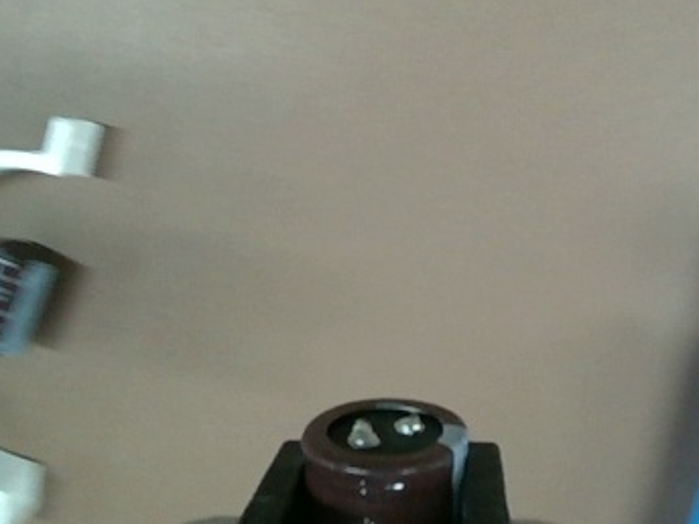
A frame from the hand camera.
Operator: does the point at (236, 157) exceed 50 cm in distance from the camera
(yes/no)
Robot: no
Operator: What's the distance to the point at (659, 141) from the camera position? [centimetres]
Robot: around 32.7 cm
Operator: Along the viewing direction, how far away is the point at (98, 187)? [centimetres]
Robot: around 38.0 cm
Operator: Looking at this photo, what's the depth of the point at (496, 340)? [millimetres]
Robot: around 358 mm
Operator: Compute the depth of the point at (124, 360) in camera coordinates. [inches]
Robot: around 15.5 in
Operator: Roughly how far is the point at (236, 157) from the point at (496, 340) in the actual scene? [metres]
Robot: around 0.145 m
